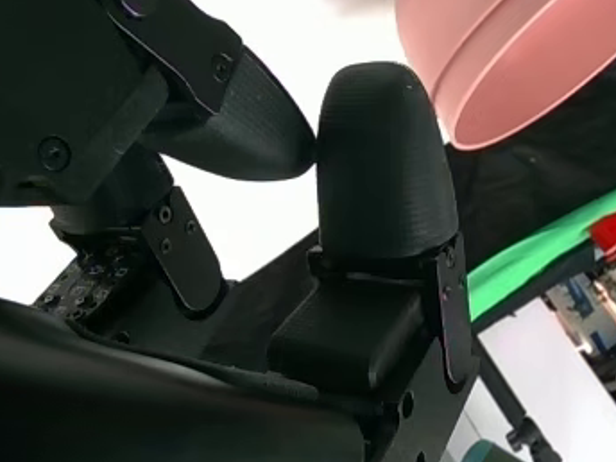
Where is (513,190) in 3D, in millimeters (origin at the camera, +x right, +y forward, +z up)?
(259, 873, 51)

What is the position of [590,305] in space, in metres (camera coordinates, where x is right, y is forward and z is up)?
(1.759, 4.255, -0.465)

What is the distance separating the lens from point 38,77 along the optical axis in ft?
0.272

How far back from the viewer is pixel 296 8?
0.276 meters

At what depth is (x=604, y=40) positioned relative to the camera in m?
0.322

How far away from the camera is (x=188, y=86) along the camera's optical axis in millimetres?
100

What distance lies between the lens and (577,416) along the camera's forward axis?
1.745 metres

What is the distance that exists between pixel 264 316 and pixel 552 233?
377mm

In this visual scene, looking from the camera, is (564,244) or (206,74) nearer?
(206,74)

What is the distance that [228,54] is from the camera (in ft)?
0.350

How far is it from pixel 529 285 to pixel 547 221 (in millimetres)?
340

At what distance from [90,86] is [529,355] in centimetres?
183.3

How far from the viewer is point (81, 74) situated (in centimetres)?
8.8

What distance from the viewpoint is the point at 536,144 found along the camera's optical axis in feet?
2.889

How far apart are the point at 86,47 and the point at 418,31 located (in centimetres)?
20.2

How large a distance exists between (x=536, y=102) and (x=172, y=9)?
0.275 metres

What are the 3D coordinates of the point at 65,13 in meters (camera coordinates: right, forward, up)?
(-0.028, 0.086, 0.026)

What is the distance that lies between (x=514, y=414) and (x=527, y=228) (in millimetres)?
246

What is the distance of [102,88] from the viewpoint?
0.090 meters
